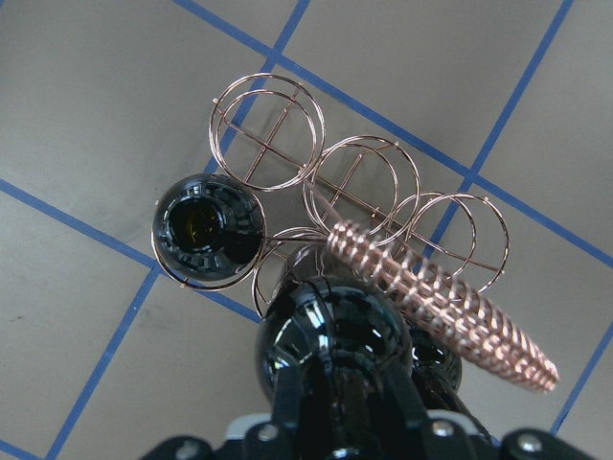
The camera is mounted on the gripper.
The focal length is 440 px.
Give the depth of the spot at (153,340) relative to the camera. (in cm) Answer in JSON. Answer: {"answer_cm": 45.0}
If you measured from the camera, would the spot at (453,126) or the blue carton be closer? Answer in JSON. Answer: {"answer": null}
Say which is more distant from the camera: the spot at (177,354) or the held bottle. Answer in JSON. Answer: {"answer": "spot at (177,354)"}
